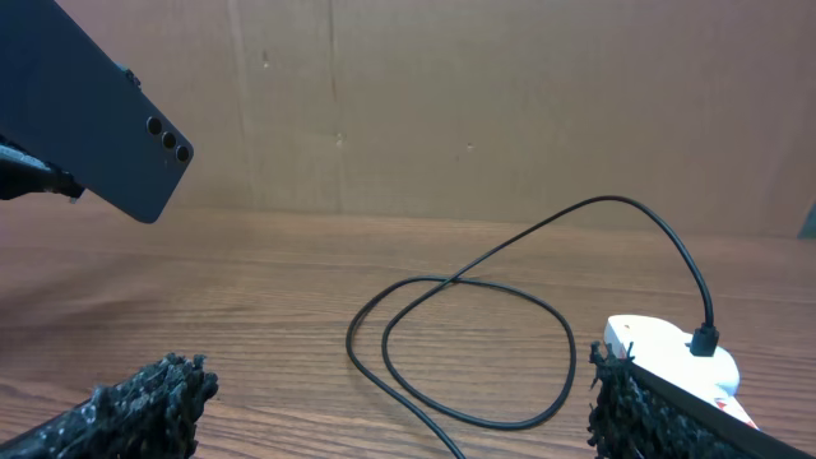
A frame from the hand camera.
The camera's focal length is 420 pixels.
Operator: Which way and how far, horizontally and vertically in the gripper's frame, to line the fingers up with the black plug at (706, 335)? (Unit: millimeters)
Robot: Right: 201 mm, down: 108 mm
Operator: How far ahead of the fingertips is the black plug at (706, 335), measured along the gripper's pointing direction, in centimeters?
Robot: 14.9 cm
